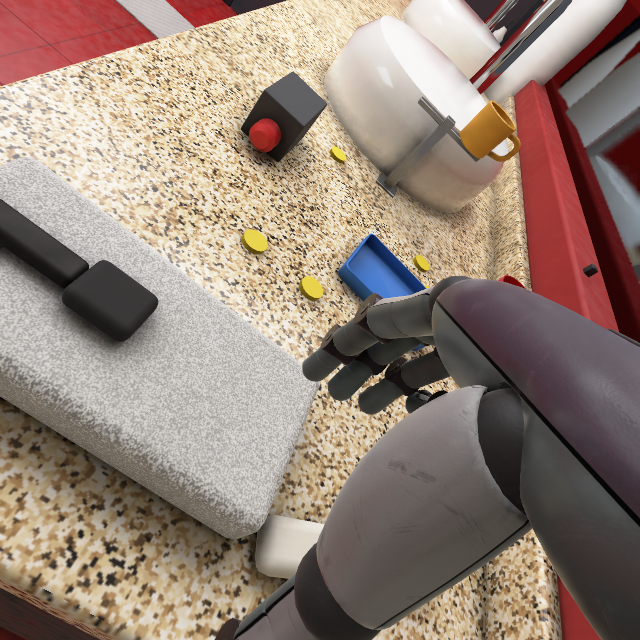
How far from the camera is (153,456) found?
13.27 inches

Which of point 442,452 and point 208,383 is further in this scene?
point 208,383

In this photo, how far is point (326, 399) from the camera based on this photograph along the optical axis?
543 mm

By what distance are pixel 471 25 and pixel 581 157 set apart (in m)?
0.715

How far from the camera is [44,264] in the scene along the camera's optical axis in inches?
13.49

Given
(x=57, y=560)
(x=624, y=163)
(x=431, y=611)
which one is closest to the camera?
(x=57, y=560)

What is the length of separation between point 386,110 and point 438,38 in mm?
1144

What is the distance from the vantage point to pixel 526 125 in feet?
5.278

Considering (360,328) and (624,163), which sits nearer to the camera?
(360,328)

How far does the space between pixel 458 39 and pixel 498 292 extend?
79.08 inches

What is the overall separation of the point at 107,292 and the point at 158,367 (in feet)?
0.239

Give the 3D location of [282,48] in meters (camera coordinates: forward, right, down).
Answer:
(0.976, -0.082, -0.596)

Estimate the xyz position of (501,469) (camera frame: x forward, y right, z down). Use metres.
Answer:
(0.076, 0.031, 0.025)

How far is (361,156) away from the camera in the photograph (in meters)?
0.944

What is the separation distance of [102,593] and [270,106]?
2.104ft

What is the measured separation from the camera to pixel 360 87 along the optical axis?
916mm

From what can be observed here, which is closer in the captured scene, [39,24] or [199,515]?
[199,515]

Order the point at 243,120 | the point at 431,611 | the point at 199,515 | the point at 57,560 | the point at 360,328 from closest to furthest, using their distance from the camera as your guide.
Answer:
1. the point at 360,328
2. the point at 57,560
3. the point at 199,515
4. the point at 431,611
5. the point at 243,120

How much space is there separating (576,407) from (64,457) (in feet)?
1.251

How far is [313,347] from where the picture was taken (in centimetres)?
57.4

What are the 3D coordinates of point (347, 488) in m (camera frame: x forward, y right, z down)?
(0.094, 0.006, 0.036)

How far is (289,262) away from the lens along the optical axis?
0.630 m

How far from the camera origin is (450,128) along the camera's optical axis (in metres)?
0.830
